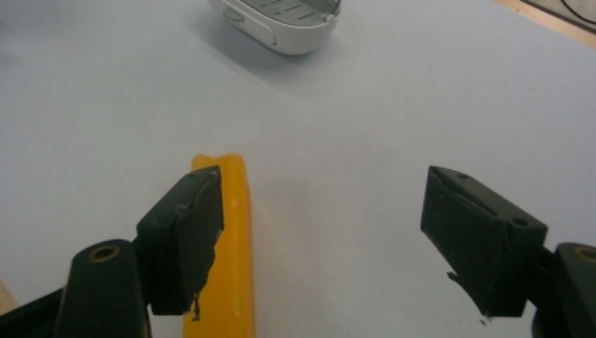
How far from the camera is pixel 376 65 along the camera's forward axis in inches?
11.67

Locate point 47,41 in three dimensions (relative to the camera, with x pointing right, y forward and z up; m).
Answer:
(-0.241, 0.293, 0.122)

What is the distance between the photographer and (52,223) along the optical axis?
21.6 cm

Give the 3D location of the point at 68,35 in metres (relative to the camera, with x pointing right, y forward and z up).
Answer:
(-0.224, 0.297, 0.130)

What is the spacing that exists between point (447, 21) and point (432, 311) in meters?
0.294

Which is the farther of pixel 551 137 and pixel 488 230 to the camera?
pixel 551 137

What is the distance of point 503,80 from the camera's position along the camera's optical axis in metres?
0.295

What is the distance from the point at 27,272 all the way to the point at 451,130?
13.27 inches

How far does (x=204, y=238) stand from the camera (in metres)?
0.082

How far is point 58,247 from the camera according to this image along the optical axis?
0.688ft

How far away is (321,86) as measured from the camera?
0.282 metres

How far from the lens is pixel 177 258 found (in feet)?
0.222

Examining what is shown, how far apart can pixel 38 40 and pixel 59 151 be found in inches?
5.30

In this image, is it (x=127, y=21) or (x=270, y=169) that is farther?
(x=127, y=21)

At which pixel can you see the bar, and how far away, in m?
(235, 233), 0.159 m

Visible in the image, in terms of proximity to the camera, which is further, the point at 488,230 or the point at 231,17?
the point at 231,17

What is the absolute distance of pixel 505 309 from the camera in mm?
71

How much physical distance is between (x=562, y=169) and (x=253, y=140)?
0.260 metres
